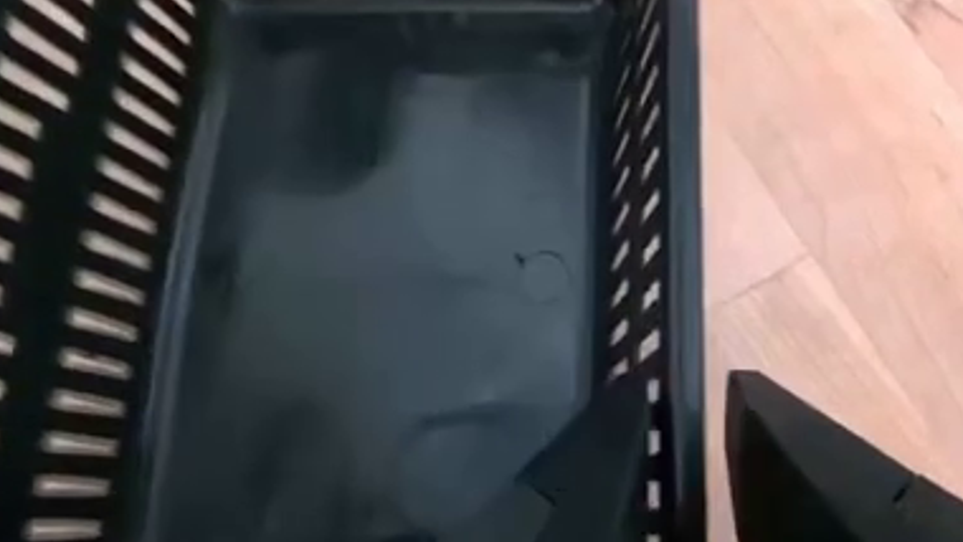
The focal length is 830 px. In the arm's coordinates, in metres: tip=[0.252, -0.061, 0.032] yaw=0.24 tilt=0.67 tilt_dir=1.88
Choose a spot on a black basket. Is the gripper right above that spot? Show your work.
Black basket: at (272, 312)
Where the gripper would land: (682, 402)
Gap right in the image ≈ -0.075 m
Gap up in the image ≈ 0.022 m
Image right, in the arm's axes = (cos(yaw), sin(yaw)) = (cos(0.24), sin(0.24)) = (0.971, 0.238)
Image up, in the arm's axes = (-sin(yaw), cos(yaw)) = (-0.238, 0.971)
Move = gap right × image right + gap up × image up = -0.075 × (0.971, 0.238) + 0.022 × (-0.238, 0.971) = (-0.078, 0.004) m
Goal = tip + move = (0.252, -0.061) + (-0.078, 0.004) = (0.174, -0.057) m
Distance to move = √((-0.078)² + 0.004²) = 0.078 m
Lined up (within 0.02 m)? 0.078 ≥ 0.02, so no
